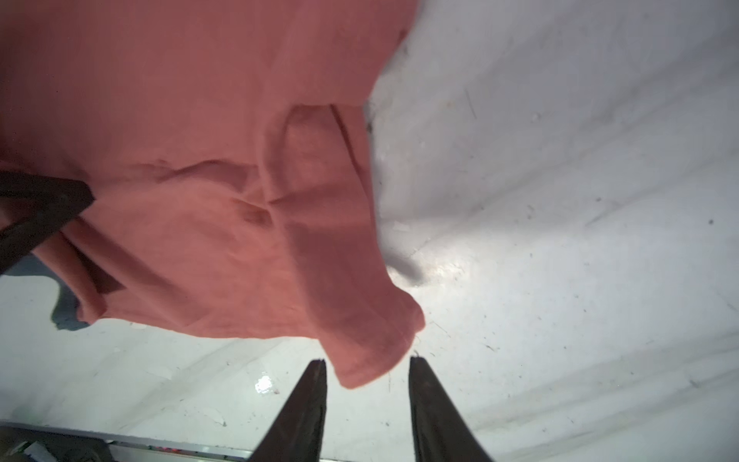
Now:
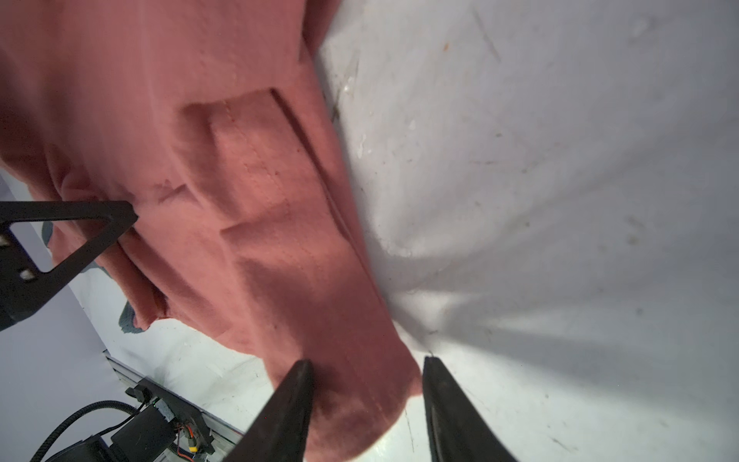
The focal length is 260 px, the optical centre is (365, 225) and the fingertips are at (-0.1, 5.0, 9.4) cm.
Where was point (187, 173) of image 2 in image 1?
[264, 152]
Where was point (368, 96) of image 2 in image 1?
[395, 122]
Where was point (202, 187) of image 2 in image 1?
[270, 165]
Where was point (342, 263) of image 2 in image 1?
[367, 231]
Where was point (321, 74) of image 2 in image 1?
[363, 101]
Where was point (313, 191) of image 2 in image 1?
[351, 178]
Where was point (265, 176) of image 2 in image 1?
[315, 163]
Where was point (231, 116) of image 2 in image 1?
[303, 116]
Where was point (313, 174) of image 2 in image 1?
[350, 166]
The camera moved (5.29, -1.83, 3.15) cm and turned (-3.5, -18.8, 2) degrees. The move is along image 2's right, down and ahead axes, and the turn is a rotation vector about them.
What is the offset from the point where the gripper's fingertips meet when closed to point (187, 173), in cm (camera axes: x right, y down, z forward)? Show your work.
Same point in image 1: (264, 152)
Lens distortion: small
Without the rotation = (264, 152) rotated by (3.5, 18.8, -2) degrees = (350, 142)
Disparity in x = 350 − 187 = 163 px
Pixels from centre = 350 − 365 = -15 px
Depth = (focal length × move right − pixels from centre × move ahead) / disparity = (260 × 5.29 − (-15) × 3.15) / 163 = (1375.4 − (-47.25)) / 163 = 1422.65 / 163 = 8.7 cm
Right of the camera ≈ -6.0 cm
Down from the camera ≈ -1.6 cm
Offset = (right, down, depth) − fingertips = (-6.0, -1.6, 8.7) − (-0.1, 5.0, 9.4) = (-5.9, -6.6, -0.7) cm
Between the fingers? no
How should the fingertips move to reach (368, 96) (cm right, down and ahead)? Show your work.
Same point in image 1: (395, 122)
Lens distortion: small
Without the rotation = (395, 122) rotated by (3.5, 18.8, -2) degrees = (486, 89)
Disparity in x = 486 − 368 = 118 px
Pixels from centre = 486 − 365 = 121 px
Depth = (focal length × move right − pixels from centre × move ahead) / disparity = (260 × 5.29 − 121 × 3.15) / 118 = (1375.4 − 381.15) / 118 = 994.25 / 118 = 8.4 cm
Right of the camera ≈ 0.1 cm
Down from the camera ≈ -4.0 cm
Offset = (right, down, depth) − fingertips = (0.1, -4.0, 8.4) − (-0.1, 5.0, 9.4) = (0.2, -9.0, -1.0) cm
Between the fingers? no
